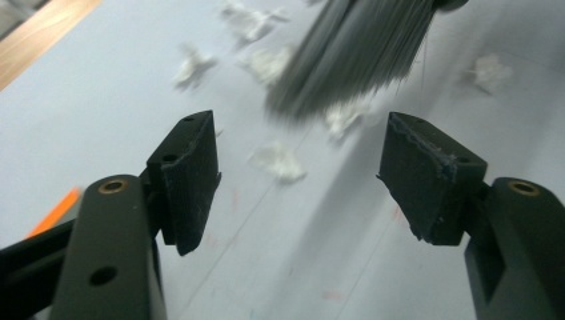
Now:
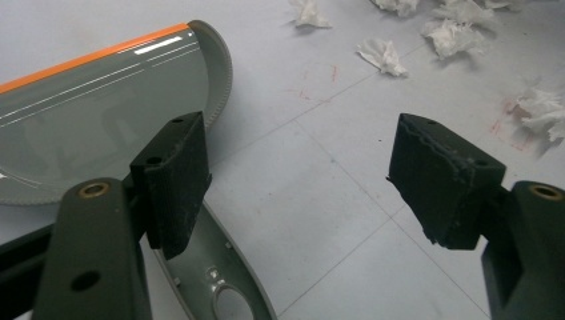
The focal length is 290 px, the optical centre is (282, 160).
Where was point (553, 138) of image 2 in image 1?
hidden
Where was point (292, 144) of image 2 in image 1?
[213, 305]
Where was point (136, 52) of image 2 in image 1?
hidden
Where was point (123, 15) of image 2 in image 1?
[13, 198]
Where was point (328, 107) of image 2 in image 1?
[237, 245]
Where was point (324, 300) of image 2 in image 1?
out of view
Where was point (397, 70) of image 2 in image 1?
[295, 170]
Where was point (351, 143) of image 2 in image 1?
[266, 283]
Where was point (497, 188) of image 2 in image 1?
on the gripper
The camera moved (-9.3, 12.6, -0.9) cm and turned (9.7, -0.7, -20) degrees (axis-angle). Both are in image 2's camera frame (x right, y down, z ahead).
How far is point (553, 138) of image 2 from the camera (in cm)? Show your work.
In image 1: hidden, so can't triangulate
Depth ≈ 19.9 cm
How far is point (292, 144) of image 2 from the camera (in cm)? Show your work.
In image 1: (213, 305)
Lens distortion: small
Without the rotation = (213, 305) rotated by (-9.7, 0.7, 20) degrees = (151, 334)
Parallax in y = 334 − 144 = 190 px
Pixels from centre = 334 − 160 = 174 px
Depth = (focal length × move down − pixels from centre × move ahead) ÷ parallax = (290 × 12.6 − 174 × (-0.9)) ÷ 190 = (3654 − (-156.6)) ÷ 190 = 3810.6 ÷ 190 = 20.1 cm
